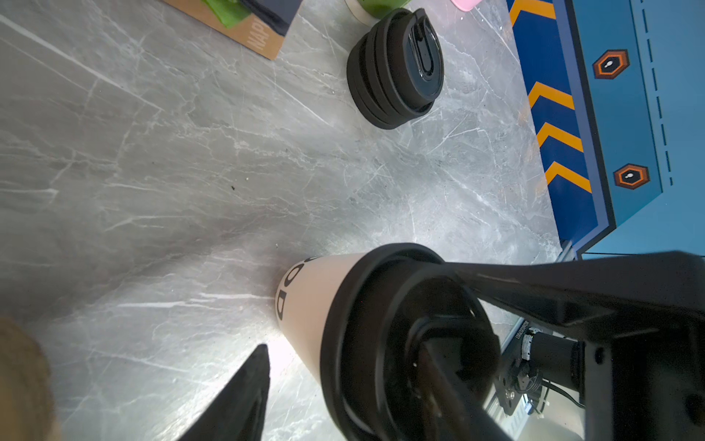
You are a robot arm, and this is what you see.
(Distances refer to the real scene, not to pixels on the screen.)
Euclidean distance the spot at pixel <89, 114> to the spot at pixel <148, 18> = 7.0 cm.
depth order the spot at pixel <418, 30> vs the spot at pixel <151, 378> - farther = The spot at pixel <418, 30>.
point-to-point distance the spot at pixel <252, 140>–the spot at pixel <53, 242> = 12.3 cm.
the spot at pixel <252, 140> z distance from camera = 19.1 cm.
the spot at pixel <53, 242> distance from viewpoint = 13.1 cm.
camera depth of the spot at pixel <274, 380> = 18.8 cm.
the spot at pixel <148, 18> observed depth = 16.0 cm.
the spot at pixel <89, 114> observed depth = 14.2 cm.
